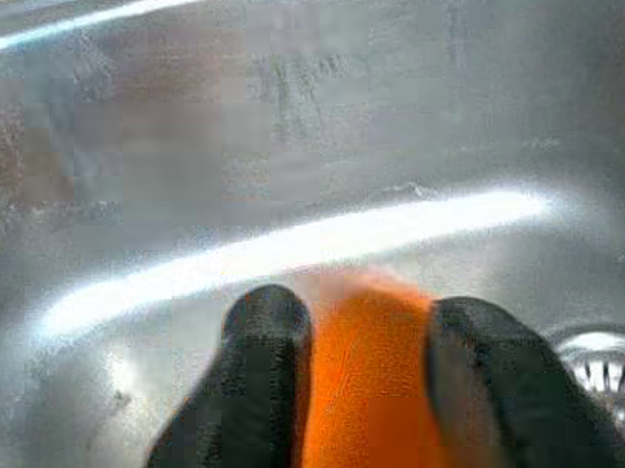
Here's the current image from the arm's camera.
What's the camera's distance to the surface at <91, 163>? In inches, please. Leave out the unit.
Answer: 13.5
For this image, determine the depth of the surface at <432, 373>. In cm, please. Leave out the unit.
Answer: 9.9
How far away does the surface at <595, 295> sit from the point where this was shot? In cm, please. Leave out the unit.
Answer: 36.7
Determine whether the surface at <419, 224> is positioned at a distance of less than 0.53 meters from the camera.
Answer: yes
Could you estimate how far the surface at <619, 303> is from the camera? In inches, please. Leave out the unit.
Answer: 14.2
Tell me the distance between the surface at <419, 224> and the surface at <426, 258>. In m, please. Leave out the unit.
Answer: 0.025
